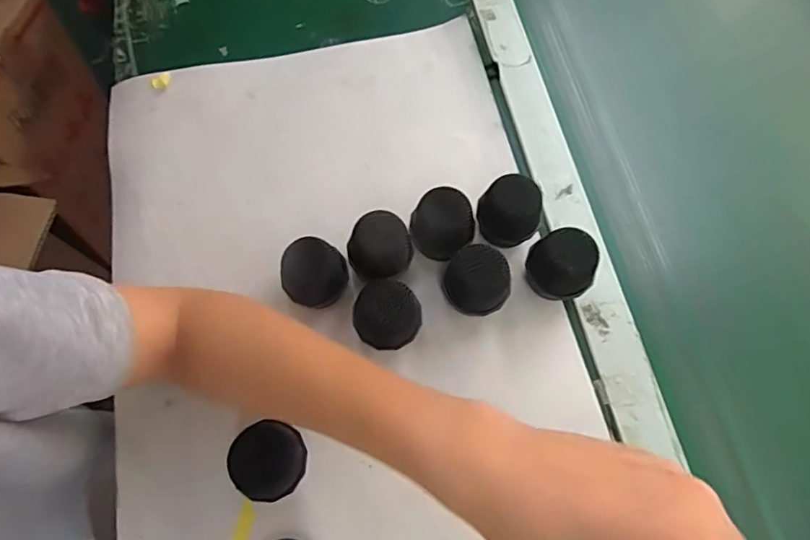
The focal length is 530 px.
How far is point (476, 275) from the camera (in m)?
0.37
